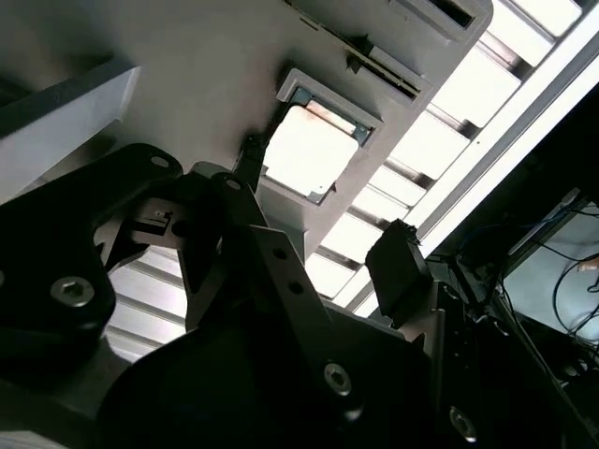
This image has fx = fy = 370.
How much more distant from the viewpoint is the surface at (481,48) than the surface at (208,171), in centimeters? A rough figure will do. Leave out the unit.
8
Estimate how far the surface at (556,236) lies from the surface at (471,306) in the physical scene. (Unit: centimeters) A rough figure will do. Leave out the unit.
38
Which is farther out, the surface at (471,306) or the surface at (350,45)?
surface at (471,306)
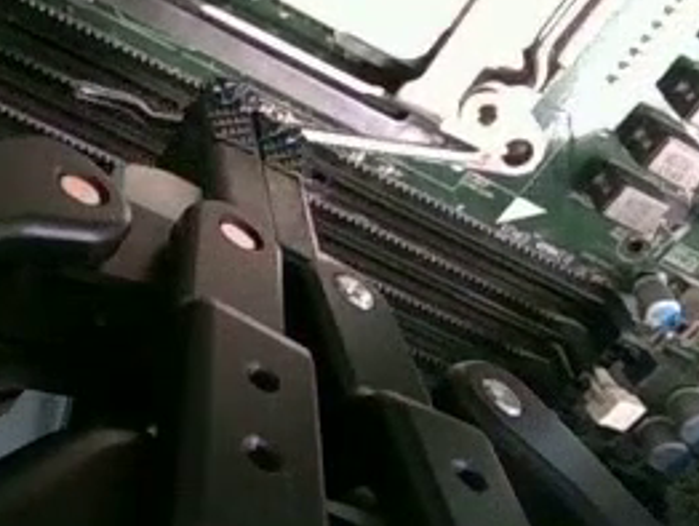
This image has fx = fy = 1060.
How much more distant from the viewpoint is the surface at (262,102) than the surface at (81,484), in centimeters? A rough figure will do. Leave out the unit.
10
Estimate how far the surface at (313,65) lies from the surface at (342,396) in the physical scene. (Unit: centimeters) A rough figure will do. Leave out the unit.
8
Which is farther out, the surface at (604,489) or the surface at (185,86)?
surface at (185,86)
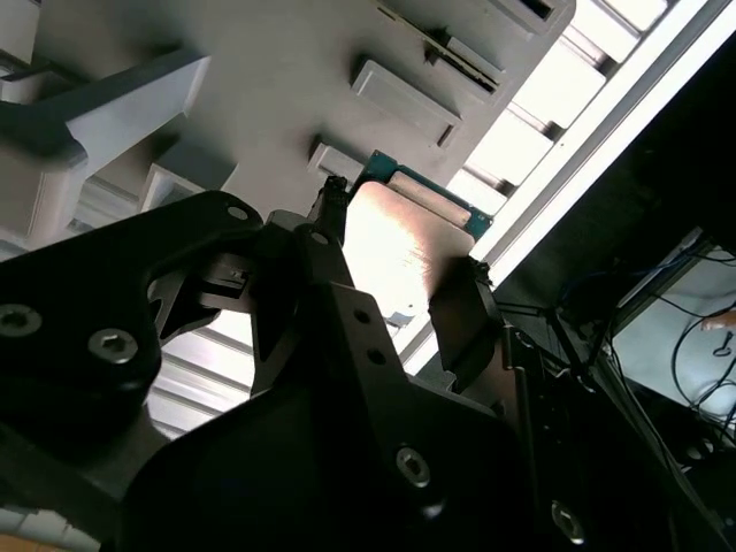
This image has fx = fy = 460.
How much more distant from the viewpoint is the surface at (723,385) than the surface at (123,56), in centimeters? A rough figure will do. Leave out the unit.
113
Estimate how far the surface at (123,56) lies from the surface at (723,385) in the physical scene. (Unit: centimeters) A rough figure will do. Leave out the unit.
171
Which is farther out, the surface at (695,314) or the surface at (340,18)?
surface at (695,314)
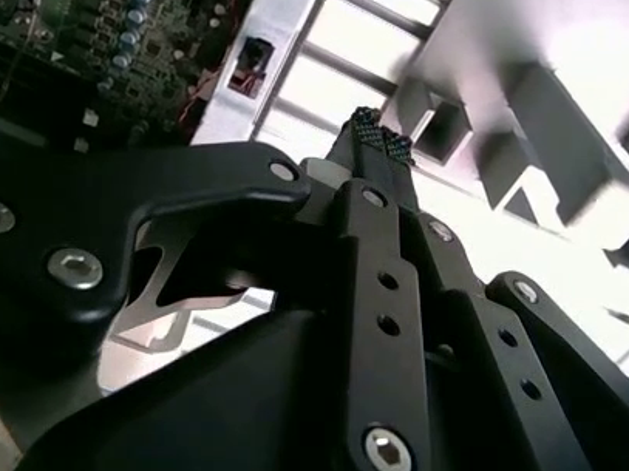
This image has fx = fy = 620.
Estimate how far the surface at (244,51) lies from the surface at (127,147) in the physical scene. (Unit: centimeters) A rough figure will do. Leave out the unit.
21
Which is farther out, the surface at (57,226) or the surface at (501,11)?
surface at (501,11)
